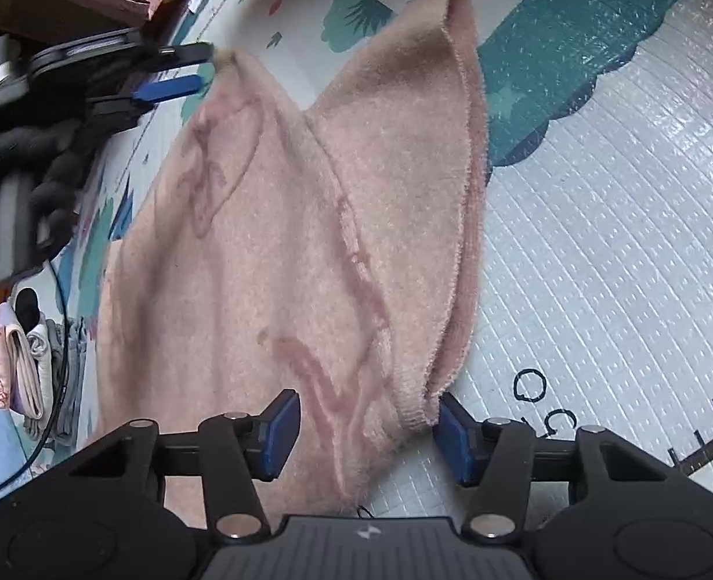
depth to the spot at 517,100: 15.1 cm
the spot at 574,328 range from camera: 12.1 cm
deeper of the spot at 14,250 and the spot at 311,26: the spot at 311,26
